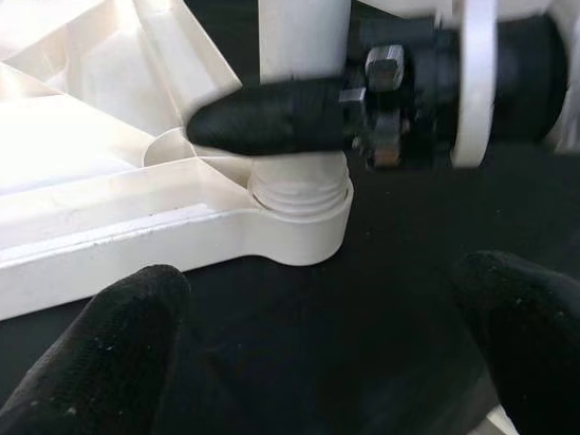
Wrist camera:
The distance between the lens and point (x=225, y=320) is 20.9 centimeters.
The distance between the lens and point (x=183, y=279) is 10.0 centimeters.
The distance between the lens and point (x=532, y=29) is 13.7 centimeters.
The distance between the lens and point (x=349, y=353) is 20.2 centimeters.
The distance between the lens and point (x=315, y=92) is 15.4 centimeters.
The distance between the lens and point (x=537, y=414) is 7.1 centimeters.
